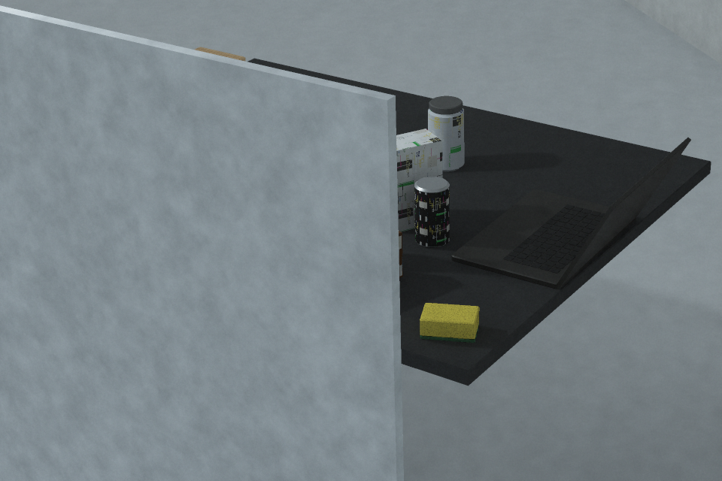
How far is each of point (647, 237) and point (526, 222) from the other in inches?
80.53

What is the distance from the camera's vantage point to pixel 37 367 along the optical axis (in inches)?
113.85

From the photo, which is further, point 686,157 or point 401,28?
point 401,28

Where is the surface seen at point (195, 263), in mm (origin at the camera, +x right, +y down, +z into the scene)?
(-264, 37, 2533)

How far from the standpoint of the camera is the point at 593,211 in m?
3.08

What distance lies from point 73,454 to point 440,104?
3.340ft

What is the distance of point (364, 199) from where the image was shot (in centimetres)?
227.0

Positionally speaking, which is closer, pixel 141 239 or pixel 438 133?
pixel 141 239

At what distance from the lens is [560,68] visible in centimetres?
634.3

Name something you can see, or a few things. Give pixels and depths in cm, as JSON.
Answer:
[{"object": "jar", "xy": [448, 129], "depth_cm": 324.9}]

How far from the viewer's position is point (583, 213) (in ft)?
10.11

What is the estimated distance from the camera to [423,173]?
302.4 cm

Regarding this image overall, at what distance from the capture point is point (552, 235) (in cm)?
299.9

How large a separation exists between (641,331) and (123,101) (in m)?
2.38

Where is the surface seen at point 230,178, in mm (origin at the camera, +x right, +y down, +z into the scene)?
(-198, -94, 2410)

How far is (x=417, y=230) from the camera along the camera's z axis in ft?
9.81

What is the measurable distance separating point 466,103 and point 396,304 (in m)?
3.78

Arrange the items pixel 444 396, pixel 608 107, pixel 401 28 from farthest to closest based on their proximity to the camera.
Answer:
pixel 401 28
pixel 608 107
pixel 444 396
